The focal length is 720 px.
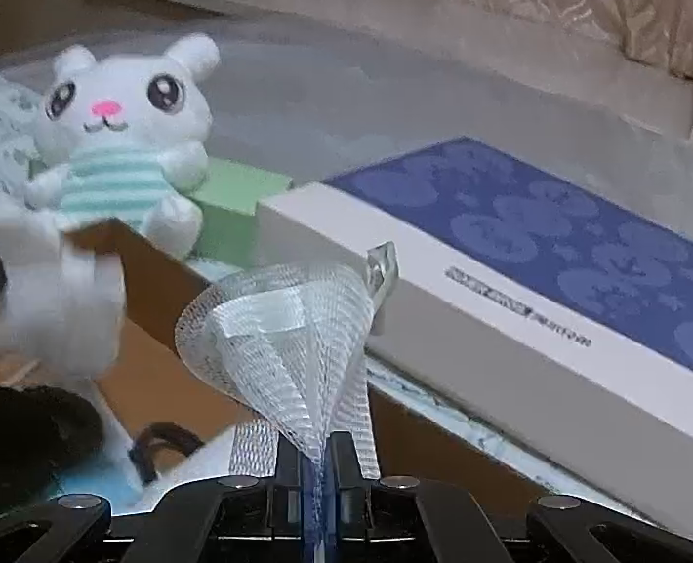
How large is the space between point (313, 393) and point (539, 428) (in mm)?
286

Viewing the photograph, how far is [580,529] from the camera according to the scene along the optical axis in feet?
0.27

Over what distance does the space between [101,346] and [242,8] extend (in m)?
1.24

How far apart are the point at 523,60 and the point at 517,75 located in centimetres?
13.8

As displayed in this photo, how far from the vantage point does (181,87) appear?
0.47m

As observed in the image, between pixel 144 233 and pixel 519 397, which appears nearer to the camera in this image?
pixel 519 397

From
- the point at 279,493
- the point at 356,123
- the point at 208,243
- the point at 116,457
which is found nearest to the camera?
the point at 279,493

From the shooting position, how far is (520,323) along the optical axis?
39.9 cm

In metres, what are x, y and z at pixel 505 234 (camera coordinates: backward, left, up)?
(-0.495, -0.110, 0.032)

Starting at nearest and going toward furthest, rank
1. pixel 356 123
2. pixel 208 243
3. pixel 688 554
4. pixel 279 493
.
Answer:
pixel 688 554 → pixel 279 493 → pixel 208 243 → pixel 356 123

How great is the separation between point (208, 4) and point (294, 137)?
824mm

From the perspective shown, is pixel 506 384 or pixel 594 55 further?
pixel 594 55

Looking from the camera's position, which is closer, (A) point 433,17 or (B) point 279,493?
(B) point 279,493

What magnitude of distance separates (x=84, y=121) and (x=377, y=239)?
205mm

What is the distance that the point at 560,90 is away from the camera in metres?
1.21

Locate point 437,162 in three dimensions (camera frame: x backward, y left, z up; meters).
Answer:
(-0.593, -0.076, 0.098)

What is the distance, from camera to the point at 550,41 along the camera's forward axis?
5.354ft

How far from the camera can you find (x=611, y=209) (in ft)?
1.91

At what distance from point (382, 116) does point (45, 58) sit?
422 mm

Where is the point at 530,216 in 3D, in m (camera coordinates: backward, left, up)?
(-0.537, -0.139, 0.049)

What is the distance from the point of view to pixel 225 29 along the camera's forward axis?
42.78 inches

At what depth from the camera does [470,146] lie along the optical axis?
648 millimetres

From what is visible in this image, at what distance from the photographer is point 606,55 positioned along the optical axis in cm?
165.3
